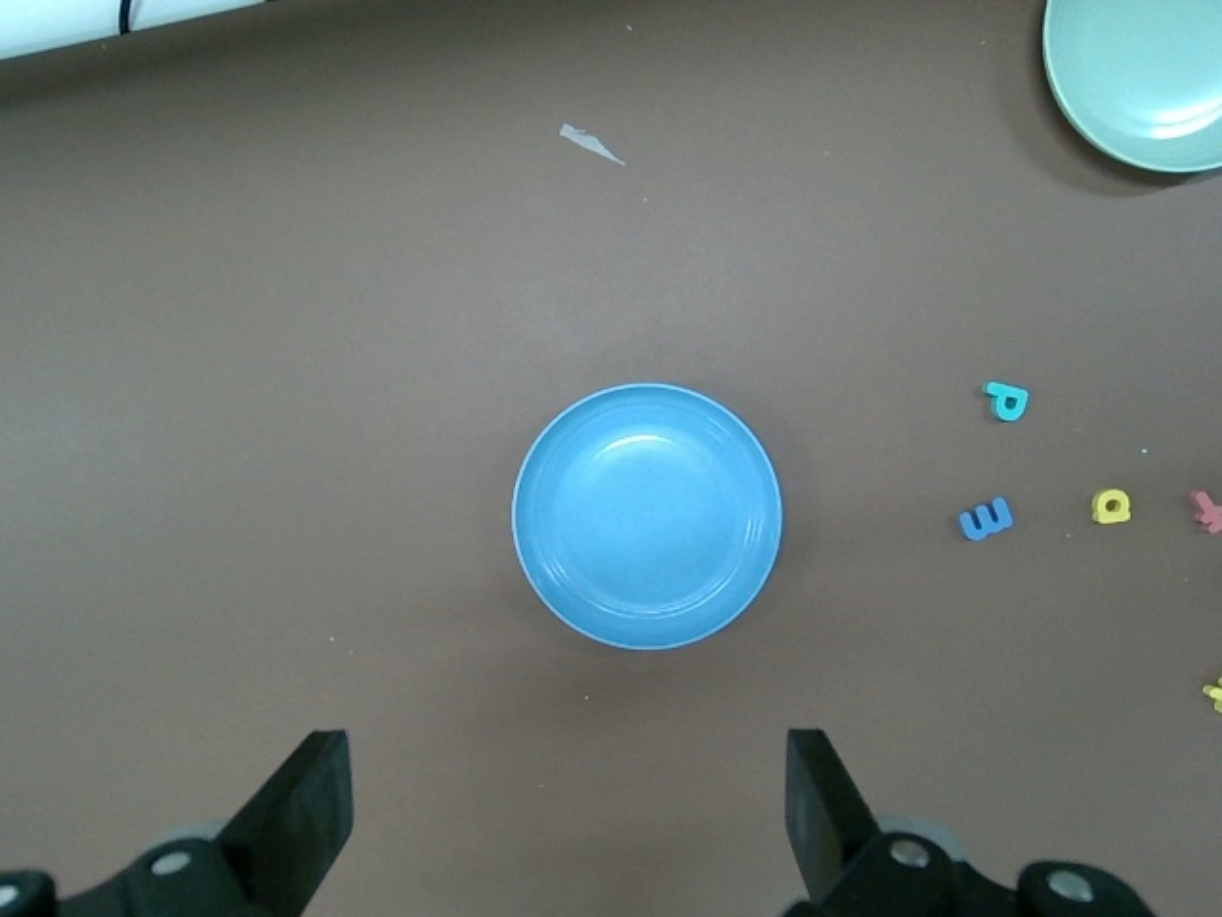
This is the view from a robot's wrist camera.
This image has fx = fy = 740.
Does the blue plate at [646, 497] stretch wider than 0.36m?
No
